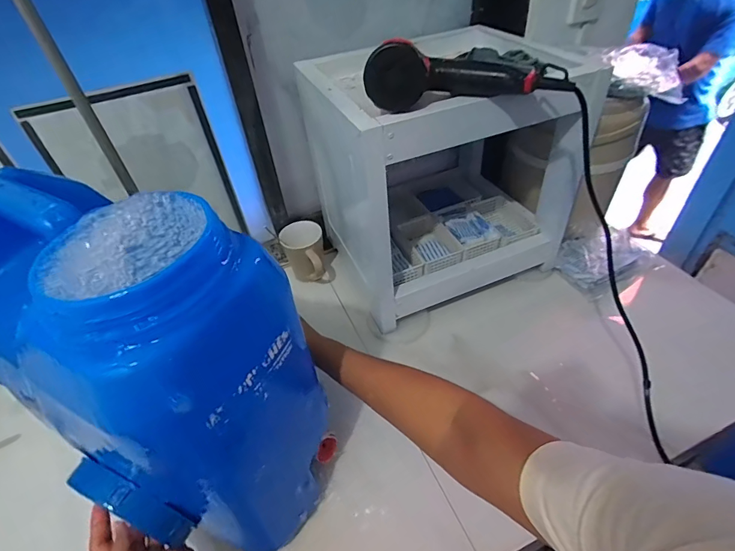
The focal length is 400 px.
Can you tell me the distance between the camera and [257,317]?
307mm

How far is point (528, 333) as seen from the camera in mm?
669

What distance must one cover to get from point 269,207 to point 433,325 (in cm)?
37.0

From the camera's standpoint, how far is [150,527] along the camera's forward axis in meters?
0.346

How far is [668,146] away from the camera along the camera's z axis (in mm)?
1921

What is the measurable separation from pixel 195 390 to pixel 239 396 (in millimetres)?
42

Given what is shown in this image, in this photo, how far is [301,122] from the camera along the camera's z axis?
73.7 cm

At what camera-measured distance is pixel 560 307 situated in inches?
27.82

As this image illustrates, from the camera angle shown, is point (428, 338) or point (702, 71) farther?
point (702, 71)

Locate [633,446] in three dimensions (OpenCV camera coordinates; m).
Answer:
(0.347, 0.223, 0.528)

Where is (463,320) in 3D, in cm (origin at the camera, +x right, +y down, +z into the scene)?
(16.3, 7.6, 68.9)

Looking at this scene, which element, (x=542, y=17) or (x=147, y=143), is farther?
(x=542, y=17)

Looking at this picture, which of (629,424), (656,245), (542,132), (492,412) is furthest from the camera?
(656,245)

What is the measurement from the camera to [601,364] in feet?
2.056

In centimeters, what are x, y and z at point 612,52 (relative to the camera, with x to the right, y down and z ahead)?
(39.7, -36.2, 65.6)

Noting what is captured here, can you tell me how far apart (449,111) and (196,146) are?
0.411 metres

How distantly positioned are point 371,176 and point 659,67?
0.530 m

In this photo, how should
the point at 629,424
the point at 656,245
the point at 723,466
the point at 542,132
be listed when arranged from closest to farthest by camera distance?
the point at 629,424
the point at 542,132
the point at 723,466
the point at 656,245

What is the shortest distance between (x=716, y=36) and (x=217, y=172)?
7.042 feet

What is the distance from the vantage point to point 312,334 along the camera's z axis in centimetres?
53.9

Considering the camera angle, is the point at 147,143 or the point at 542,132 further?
the point at 542,132

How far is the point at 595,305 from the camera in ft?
2.320

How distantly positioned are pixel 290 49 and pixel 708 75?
1.986 m
